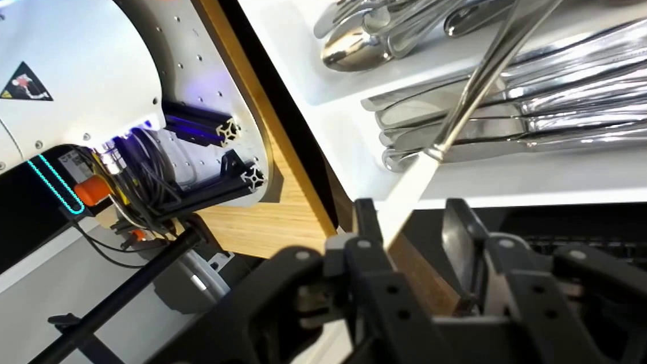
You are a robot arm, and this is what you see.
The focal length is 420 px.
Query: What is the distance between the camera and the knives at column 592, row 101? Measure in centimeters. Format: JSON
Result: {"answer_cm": 23.5}
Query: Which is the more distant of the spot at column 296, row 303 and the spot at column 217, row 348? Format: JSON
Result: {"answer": "spot at column 296, row 303"}
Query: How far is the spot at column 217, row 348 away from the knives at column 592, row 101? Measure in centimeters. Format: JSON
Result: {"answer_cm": 24.3}
